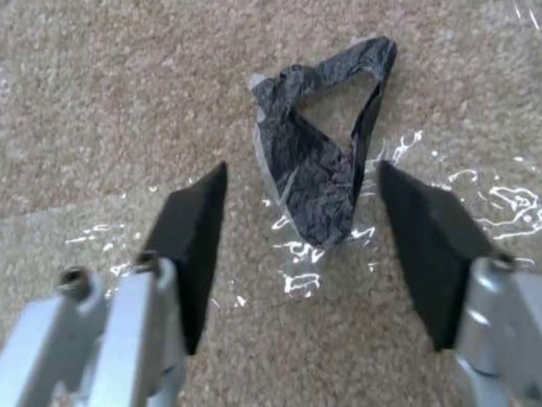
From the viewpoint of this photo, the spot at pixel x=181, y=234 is 0.085 metres away.
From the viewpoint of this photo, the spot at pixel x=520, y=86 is 0.126 metres away.
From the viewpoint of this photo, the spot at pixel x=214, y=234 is 0.105 metres away.
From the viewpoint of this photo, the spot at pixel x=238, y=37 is 0.151 metres away.
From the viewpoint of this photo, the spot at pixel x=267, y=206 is 0.138 metres away.
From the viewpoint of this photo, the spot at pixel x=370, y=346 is 0.124 metres away.
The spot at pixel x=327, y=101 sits 0.138 metres from the camera.
